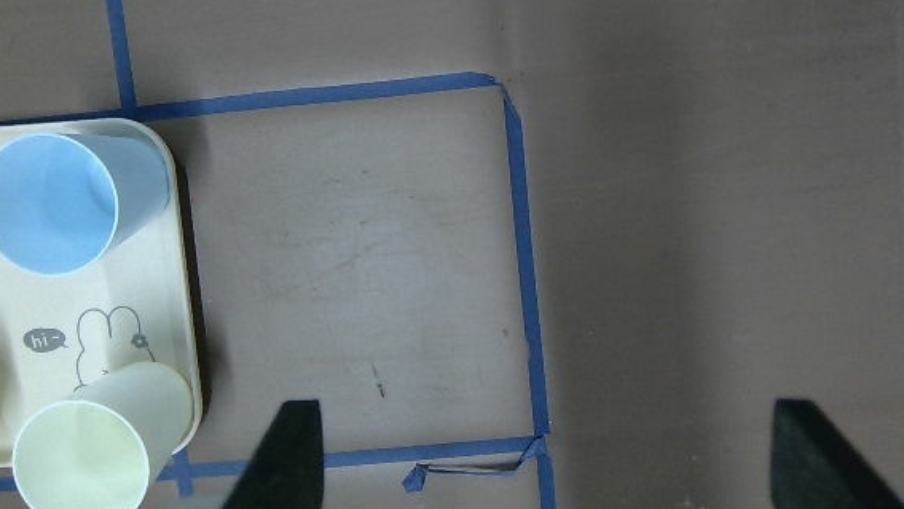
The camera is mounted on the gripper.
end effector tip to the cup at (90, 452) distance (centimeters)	42.2
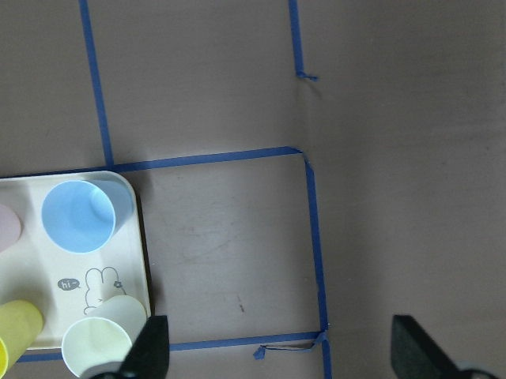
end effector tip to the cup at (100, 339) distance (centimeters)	37.6
